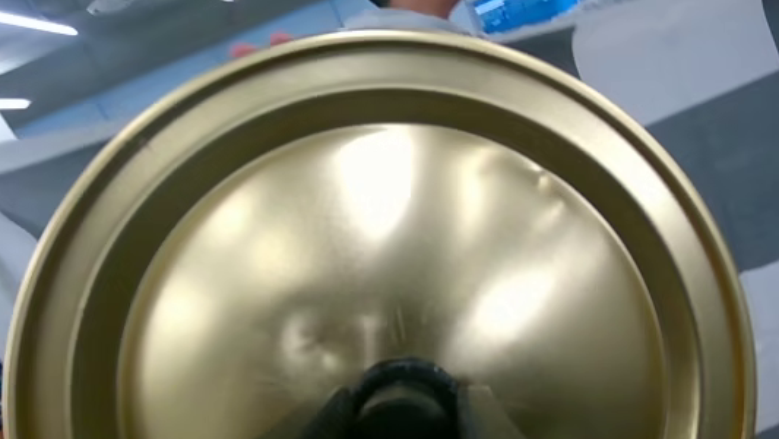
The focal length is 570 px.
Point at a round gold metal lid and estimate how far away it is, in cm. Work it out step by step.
Location: (342, 202)
Opposite edges: (27, 281), (740, 296)
Span in the image = sqrt((740 - 27)^2 + (296 - 281)^2) = 713 px
Real span: about 17.8 cm
Depth = focal length * real span / span in the image = 570 * 17.8 / 713 = 14.2 cm
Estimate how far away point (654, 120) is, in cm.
47.5
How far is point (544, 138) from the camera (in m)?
0.153
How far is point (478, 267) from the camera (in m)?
0.155
